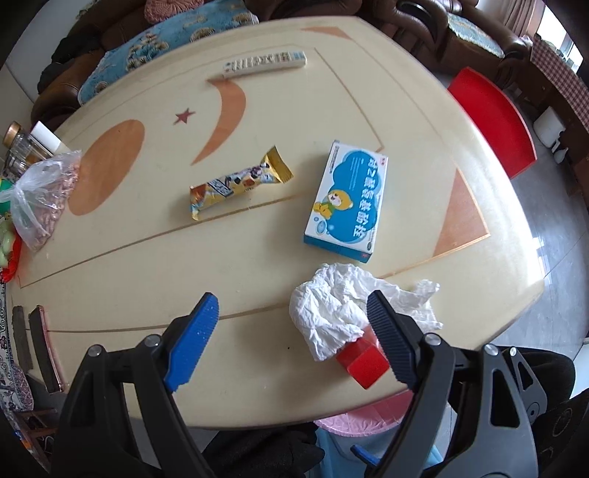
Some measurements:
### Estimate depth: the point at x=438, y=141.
approx. 9.6 inches

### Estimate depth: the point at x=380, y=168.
approx. 8.2 inches

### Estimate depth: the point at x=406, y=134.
approx. 9.7 inches

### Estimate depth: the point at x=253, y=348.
approx. 7.2 inches

